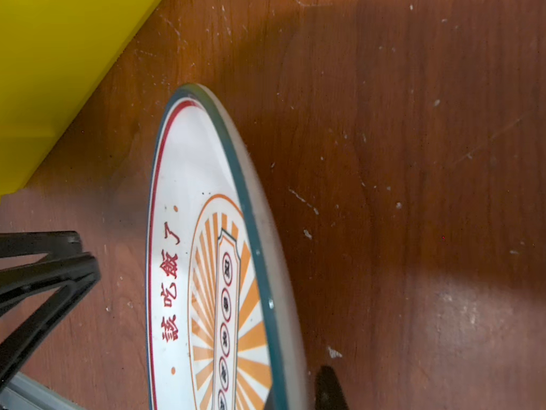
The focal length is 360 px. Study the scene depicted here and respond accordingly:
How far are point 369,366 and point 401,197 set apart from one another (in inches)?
3.03

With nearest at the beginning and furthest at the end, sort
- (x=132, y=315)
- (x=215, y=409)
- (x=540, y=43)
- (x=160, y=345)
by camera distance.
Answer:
(x=540, y=43) → (x=215, y=409) → (x=160, y=345) → (x=132, y=315)

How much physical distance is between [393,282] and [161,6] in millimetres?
183

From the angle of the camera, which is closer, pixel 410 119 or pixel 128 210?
pixel 410 119

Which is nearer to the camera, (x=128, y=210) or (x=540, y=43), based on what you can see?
(x=540, y=43)

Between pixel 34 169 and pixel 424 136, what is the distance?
0.945 ft

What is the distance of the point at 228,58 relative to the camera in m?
0.183

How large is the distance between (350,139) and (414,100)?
31 millimetres

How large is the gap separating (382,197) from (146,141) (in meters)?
0.146

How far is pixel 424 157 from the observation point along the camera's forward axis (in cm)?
14.1

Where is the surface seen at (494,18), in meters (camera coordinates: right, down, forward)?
(0.080, -0.063, 0.120)

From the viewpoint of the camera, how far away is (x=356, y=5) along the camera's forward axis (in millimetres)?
145

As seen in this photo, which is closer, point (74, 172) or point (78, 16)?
point (78, 16)

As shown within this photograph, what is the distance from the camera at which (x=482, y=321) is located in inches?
5.50

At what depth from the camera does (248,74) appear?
0.586 ft

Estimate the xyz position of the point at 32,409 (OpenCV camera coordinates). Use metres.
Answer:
(-0.214, 0.171, 0.356)

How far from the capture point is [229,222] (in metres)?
0.145

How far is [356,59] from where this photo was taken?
14.9 centimetres

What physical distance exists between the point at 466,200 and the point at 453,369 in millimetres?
67

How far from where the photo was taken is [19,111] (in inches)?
8.60

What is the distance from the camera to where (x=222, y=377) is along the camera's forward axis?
16.3cm

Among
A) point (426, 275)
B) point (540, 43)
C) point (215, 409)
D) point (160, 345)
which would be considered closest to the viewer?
point (540, 43)

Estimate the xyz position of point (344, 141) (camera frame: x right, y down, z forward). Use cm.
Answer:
(3.2, -2.7, 15.8)
